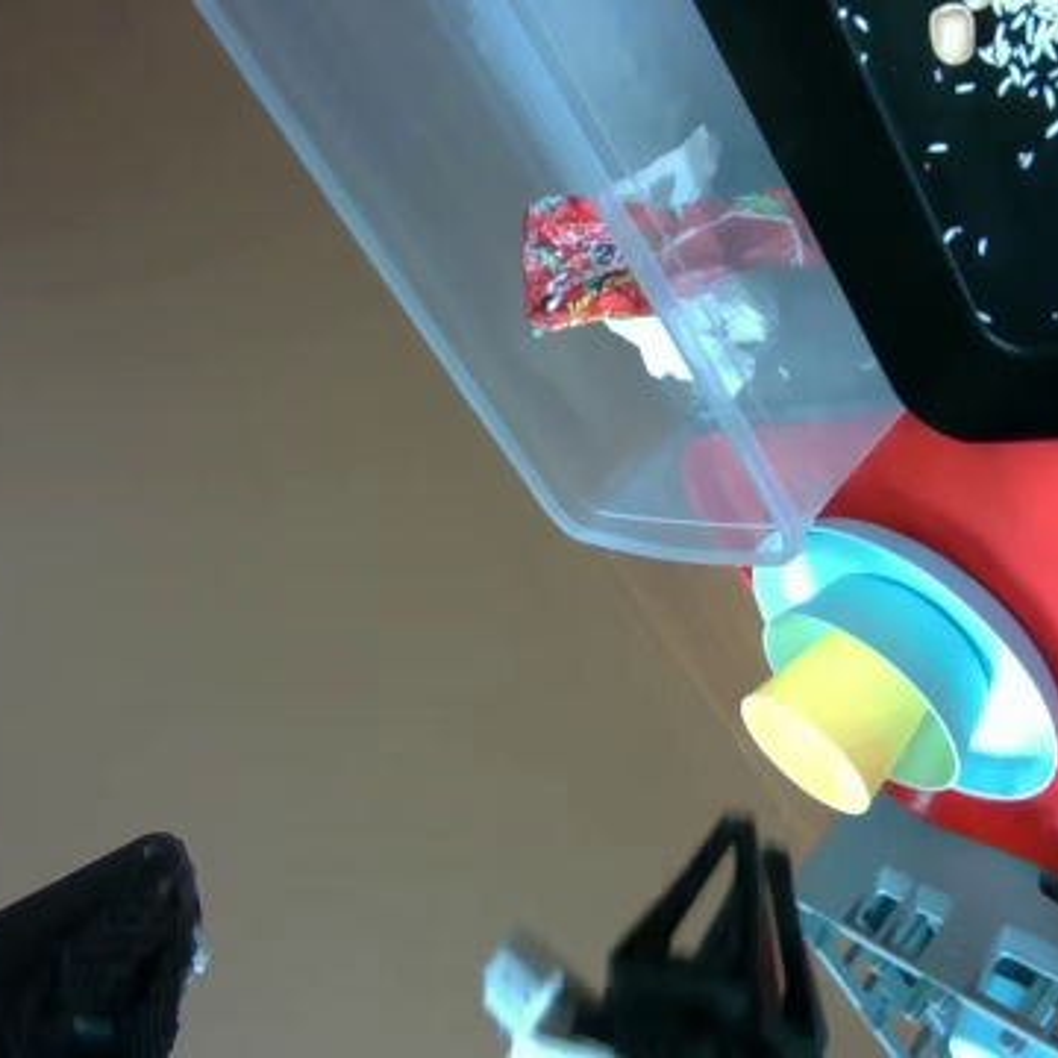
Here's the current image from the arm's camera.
Compared with the left side of the image, does the right side show more or less of the light blue plate at 1009,753?
Answer:
more
If air were blown at the yellow cup at 833,718 from the photo's middle outward, which way would the yellow cup at 833,718 be pushed, left or right?
Answer:
right
